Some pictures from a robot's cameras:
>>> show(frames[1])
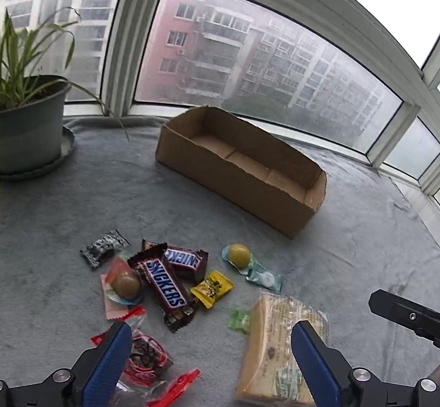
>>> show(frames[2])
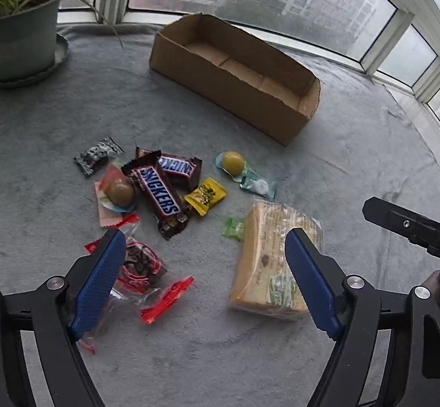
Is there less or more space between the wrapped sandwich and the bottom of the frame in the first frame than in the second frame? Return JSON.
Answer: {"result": "less"}
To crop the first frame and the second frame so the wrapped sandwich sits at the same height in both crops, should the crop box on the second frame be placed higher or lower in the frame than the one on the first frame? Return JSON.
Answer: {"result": "higher"}
